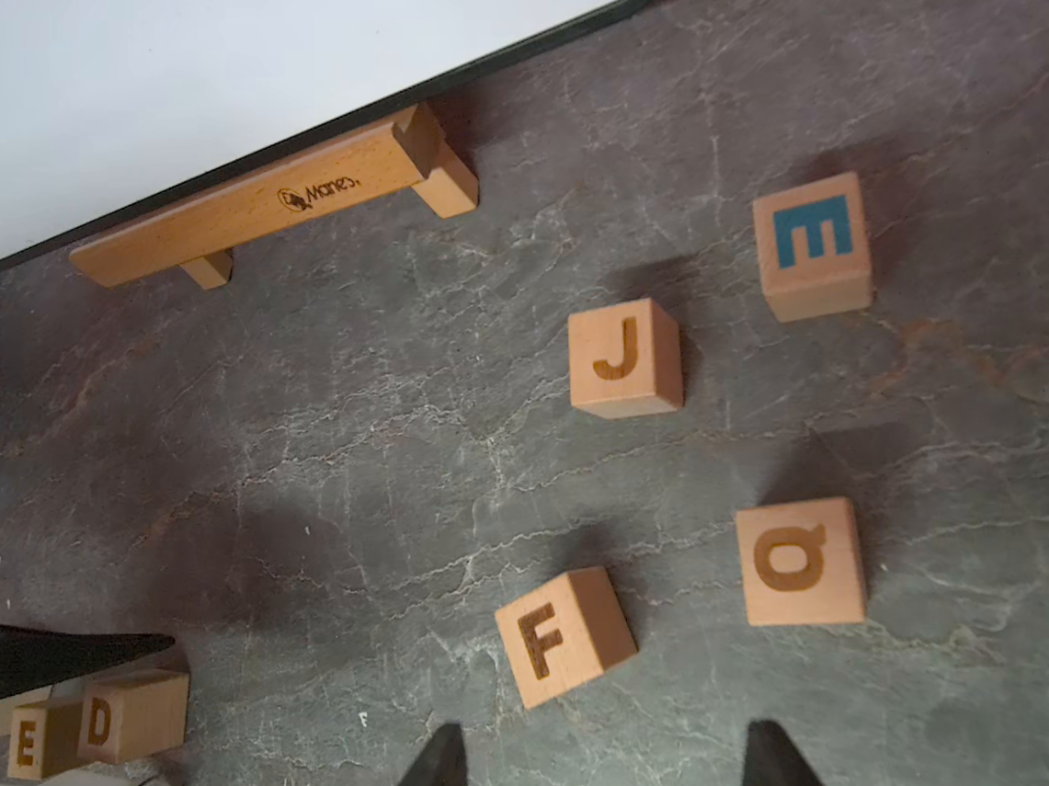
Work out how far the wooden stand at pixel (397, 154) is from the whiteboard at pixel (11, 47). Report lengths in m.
Roughly 0.149 m
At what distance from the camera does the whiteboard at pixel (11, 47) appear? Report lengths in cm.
Roughly 22.2 cm
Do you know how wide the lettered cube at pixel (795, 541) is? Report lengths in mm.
Roughly 30 mm
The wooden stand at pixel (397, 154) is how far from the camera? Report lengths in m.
Roughly 0.210 m
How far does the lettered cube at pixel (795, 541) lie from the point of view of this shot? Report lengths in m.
Roughly 0.165 m
